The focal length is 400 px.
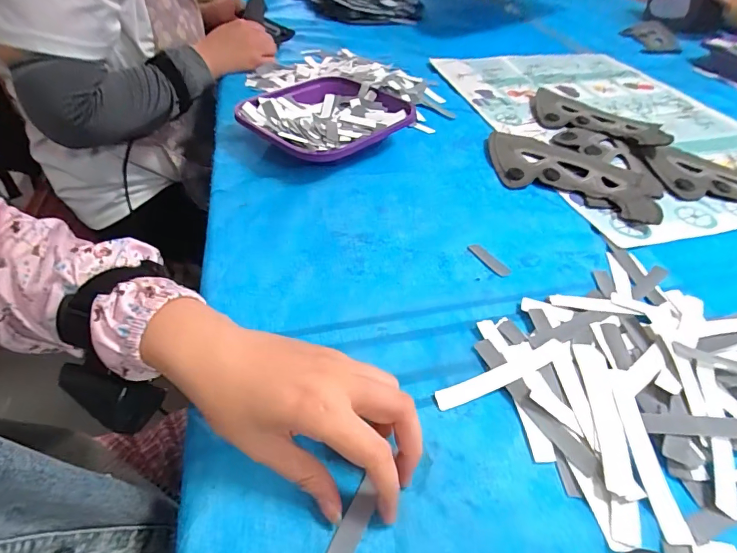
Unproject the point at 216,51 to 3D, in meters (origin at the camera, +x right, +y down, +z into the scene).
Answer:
(-0.269, -0.400, 0.706)

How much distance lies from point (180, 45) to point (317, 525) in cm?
70.9

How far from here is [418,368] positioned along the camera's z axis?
29.3 cm

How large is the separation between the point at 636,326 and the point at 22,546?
417 millimetres

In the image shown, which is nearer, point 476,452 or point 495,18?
point 476,452

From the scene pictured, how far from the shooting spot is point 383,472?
209 millimetres

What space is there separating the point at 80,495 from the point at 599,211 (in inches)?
19.49

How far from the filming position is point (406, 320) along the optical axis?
0.323 meters

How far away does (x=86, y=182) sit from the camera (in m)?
0.679

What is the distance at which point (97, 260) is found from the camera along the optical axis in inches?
10.15

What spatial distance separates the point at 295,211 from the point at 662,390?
1.137ft

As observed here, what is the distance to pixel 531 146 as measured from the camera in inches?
20.42

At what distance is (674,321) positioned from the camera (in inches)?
12.32

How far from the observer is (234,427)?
21.6 centimetres

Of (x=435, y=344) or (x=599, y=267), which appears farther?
(x=599, y=267)

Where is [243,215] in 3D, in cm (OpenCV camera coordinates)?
(-12.8, -6.2, 40.6)

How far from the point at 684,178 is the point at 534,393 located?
381 millimetres

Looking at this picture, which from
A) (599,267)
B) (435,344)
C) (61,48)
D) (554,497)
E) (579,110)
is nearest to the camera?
(554,497)

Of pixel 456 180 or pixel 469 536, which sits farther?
pixel 456 180

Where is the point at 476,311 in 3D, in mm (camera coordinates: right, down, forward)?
(90, 29, 331)

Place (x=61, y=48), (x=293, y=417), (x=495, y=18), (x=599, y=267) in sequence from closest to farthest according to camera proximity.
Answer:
1. (x=293, y=417)
2. (x=599, y=267)
3. (x=61, y=48)
4. (x=495, y=18)

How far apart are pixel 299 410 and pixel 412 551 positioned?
99 mm

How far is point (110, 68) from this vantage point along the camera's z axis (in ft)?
1.844
